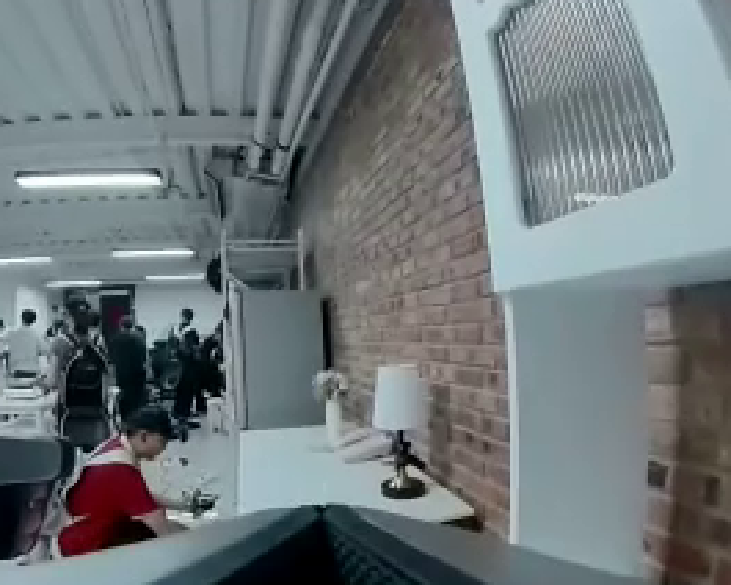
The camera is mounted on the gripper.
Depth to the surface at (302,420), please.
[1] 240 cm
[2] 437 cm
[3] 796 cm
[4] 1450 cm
[1] 240 cm
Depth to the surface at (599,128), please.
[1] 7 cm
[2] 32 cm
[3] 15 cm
[2] 32 cm
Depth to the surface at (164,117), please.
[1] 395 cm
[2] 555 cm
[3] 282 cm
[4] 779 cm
[3] 282 cm
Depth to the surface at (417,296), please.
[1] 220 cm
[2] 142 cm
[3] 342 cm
[2] 142 cm
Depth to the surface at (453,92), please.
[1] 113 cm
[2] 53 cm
[1] 113 cm
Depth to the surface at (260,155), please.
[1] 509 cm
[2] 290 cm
[2] 290 cm
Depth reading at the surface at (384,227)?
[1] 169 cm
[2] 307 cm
[1] 169 cm
